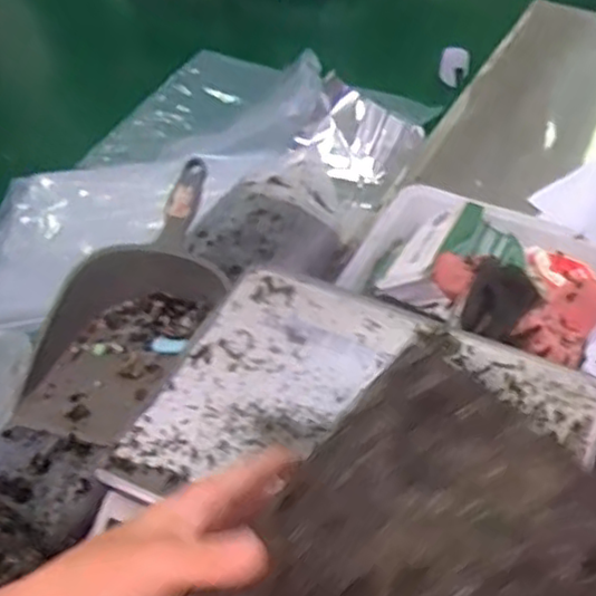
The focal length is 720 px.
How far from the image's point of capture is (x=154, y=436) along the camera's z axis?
537mm

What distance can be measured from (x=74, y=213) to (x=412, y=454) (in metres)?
1.95

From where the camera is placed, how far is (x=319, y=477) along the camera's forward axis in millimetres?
313

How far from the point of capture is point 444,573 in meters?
0.30

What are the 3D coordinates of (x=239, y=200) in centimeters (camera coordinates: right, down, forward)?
(-7.3, -12.5, 102.1)

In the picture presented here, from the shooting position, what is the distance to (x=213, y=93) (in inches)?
93.56

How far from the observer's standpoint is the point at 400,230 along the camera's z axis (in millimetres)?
924

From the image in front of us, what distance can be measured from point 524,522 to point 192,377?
32.8 cm

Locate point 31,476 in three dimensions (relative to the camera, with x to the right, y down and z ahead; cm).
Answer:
(-27.0, 18.5, 76.6)

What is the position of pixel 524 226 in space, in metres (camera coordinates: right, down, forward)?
(0.276, -0.088, 0.878)

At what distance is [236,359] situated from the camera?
1.907ft

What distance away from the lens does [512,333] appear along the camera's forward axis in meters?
0.66

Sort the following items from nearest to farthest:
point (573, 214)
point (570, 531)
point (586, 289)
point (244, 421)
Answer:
point (570, 531)
point (244, 421)
point (586, 289)
point (573, 214)

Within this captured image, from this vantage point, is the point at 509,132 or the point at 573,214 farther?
the point at 509,132

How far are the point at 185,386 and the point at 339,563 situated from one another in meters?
0.28

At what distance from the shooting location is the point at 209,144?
222.2 centimetres

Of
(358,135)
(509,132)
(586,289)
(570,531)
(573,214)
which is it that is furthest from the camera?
(358,135)

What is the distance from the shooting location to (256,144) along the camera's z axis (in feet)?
7.27

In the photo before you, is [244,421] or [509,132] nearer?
[244,421]

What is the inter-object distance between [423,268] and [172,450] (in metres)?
0.40

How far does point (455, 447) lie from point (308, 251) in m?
0.69

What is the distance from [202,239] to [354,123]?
1194 mm

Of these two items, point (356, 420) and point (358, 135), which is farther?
point (358, 135)
